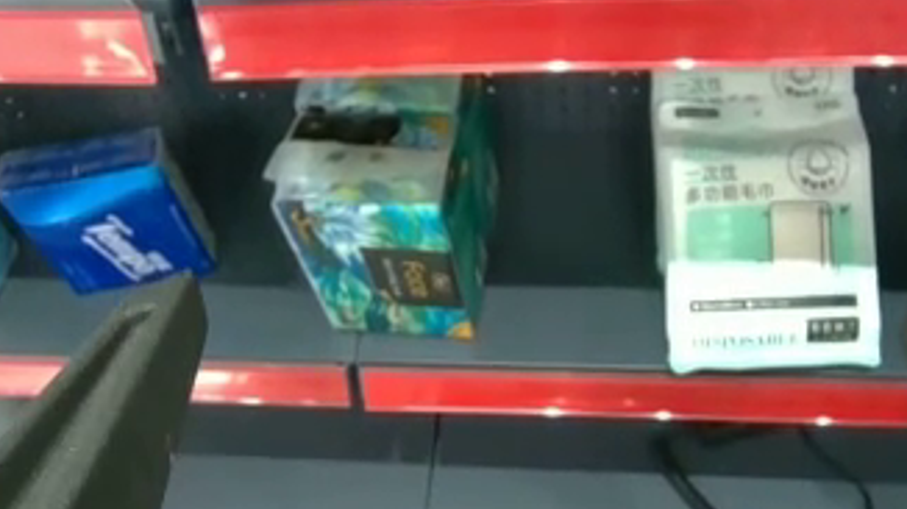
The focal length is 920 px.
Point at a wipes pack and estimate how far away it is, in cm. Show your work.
Position in the image: (760, 143)
Opposite edges: (659, 223), (871, 216)
Apparent size = sqrt((871 - 659)^2 + (223 - 216)^2) = 212 px
True size ≈ 17.2 cm
Depth = focal length * true size / apparent size = 920 * 17.2 / 212 = 74.6 cm
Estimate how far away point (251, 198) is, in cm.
90.0
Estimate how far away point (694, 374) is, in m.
0.76
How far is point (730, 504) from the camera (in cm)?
108.5
